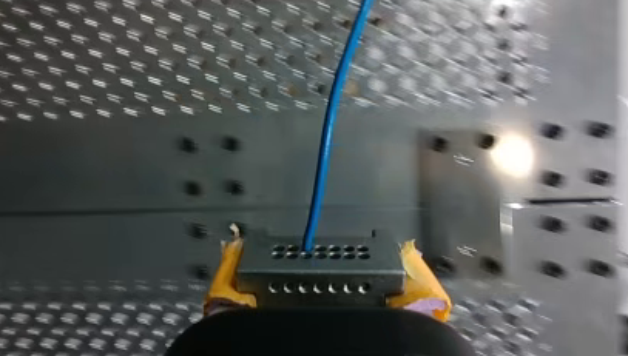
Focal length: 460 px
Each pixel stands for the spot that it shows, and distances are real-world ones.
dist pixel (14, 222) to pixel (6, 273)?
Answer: 0.040 m
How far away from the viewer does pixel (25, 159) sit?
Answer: 0.337 m
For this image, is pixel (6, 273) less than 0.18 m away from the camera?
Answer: no
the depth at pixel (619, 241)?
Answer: 0.304 m
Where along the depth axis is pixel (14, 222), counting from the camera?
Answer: 0.343 m
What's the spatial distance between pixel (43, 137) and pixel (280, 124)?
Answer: 0.170 m
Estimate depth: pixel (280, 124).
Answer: 0.317 m
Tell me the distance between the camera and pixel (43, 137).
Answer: 0.334 m
